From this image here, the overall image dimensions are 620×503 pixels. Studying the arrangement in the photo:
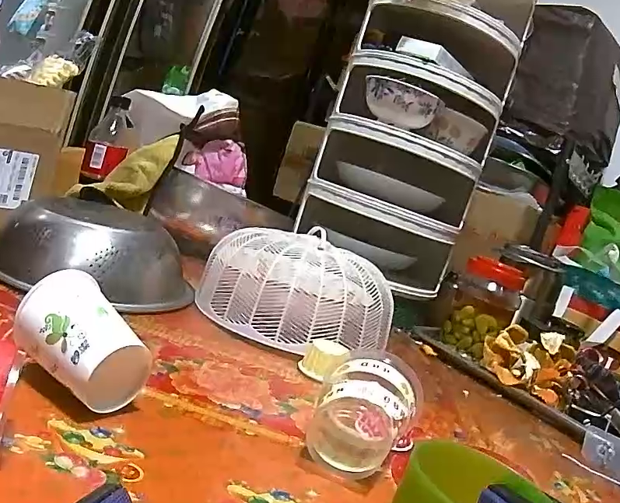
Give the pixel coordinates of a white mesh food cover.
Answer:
[300,290]

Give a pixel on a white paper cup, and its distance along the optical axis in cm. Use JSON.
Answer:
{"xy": [82, 340], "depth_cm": 31.8}

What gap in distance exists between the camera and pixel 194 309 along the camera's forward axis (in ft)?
2.000

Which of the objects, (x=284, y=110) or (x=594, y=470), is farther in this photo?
(x=284, y=110)

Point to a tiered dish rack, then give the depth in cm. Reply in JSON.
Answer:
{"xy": [421, 119], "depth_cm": 74.6}

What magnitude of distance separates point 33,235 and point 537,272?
653mm

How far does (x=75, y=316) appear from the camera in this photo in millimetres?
329

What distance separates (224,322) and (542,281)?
1.557 ft

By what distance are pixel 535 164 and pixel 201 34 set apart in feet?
2.688

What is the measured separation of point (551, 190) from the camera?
1.162 metres

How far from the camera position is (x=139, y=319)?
1.738ft

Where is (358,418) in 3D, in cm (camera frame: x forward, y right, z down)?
(34.7, 3.0, 10.3)

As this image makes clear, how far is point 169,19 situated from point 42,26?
315 millimetres

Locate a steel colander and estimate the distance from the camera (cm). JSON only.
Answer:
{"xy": [86, 255], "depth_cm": 53.0}

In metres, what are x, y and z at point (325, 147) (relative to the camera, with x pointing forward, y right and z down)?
(0.816, 0.022, -0.149)

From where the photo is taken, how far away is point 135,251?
1.854 ft

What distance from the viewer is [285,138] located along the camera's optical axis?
63.79 inches

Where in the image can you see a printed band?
(357,389)

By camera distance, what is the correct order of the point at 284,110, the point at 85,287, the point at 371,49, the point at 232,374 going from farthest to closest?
the point at 284,110 → the point at 371,49 → the point at 232,374 → the point at 85,287

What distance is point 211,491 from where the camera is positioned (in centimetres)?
29.7

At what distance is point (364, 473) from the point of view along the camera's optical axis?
354 millimetres
